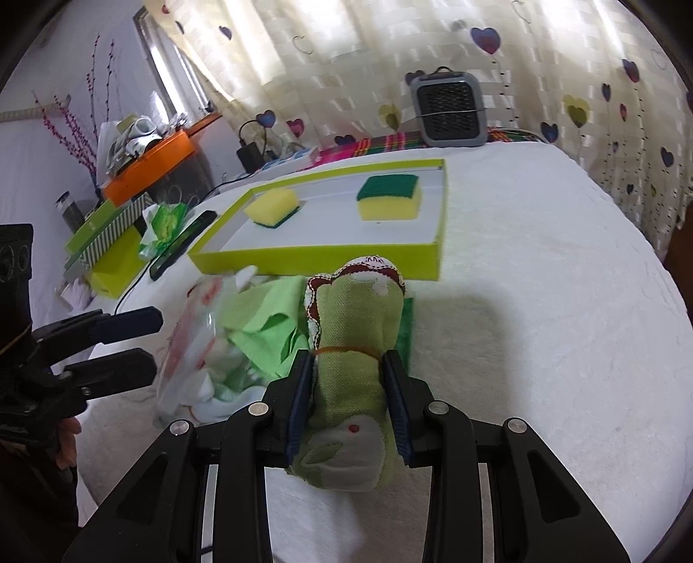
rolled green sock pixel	(353, 347)
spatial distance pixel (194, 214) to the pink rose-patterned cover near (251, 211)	not found
